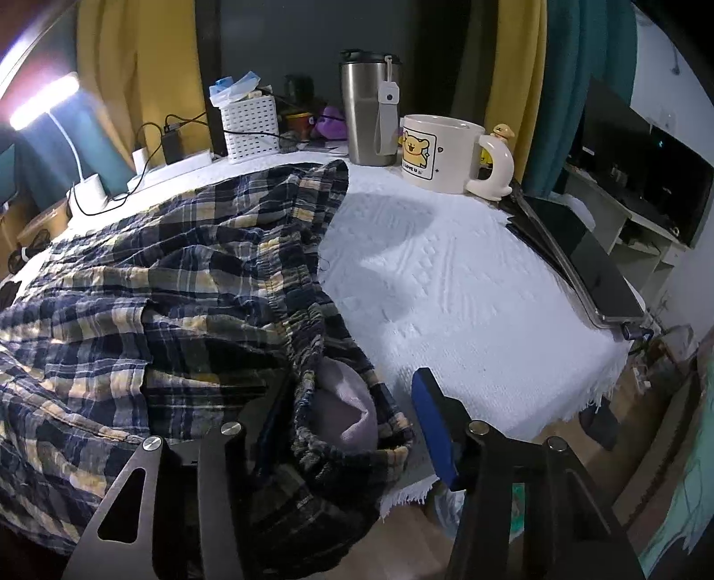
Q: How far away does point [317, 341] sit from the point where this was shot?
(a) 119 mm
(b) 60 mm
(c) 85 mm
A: (a)
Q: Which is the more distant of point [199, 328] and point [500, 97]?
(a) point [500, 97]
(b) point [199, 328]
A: (a)
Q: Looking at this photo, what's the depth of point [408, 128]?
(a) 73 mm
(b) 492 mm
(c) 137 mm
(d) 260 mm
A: (d)
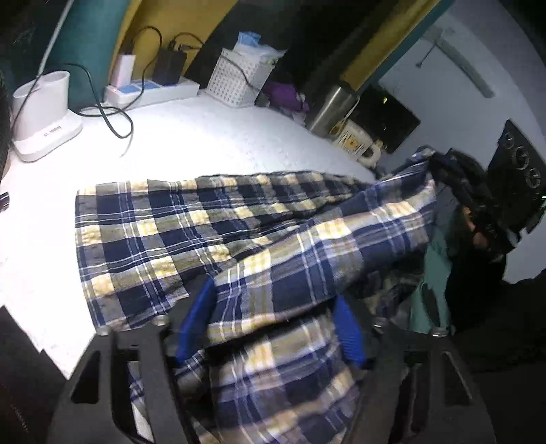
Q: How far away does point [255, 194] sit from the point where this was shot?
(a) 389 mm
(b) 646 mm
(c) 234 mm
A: (c)
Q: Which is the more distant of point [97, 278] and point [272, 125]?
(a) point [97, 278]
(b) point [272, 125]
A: (b)
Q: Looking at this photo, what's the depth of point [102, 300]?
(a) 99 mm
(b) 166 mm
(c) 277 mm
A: (a)
